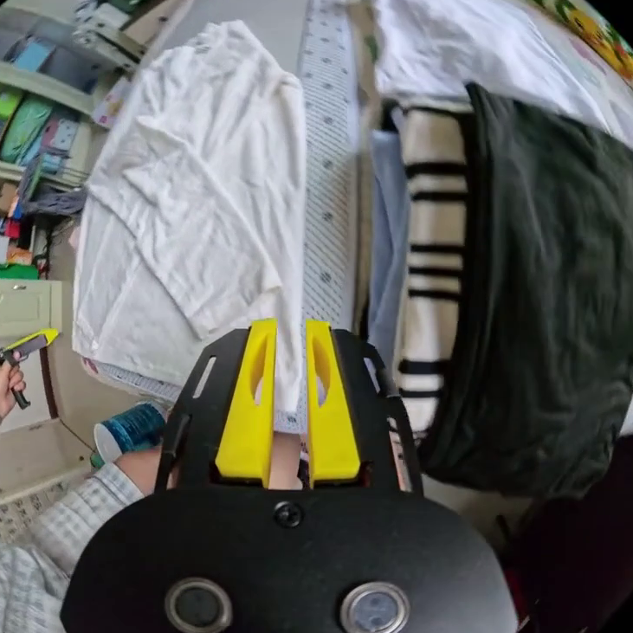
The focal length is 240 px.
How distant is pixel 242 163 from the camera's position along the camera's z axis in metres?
0.270

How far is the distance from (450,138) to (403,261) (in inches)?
4.62

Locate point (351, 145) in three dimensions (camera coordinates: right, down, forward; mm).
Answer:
(44, -202, 252)

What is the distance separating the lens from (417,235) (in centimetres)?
18.1

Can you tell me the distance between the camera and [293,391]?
0.280m

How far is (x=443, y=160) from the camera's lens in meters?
0.160

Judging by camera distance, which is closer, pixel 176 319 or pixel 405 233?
pixel 405 233

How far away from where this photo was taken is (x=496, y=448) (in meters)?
0.161

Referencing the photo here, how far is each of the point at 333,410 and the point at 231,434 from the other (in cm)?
3.2

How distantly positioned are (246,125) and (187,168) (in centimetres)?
10.5

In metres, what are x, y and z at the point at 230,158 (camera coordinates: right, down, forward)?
(-0.108, -0.208, 0.273)

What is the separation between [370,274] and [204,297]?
0.658 feet

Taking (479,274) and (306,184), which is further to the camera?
(306,184)

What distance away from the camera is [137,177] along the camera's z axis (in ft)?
1.017

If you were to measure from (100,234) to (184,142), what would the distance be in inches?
9.37

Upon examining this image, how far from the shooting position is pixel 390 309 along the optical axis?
22.6 centimetres

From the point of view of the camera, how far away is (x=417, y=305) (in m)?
0.190

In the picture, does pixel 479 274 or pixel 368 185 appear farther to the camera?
pixel 368 185

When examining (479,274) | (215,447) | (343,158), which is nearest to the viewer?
(215,447)

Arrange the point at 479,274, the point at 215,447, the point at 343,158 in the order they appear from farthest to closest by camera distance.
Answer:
the point at 343,158 > the point at 479,274 > the point at 215,447

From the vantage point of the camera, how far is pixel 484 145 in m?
0.137

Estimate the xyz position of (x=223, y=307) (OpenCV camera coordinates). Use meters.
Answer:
(-0.111, -0.011, 0.281)

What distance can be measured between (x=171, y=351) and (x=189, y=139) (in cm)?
32.3
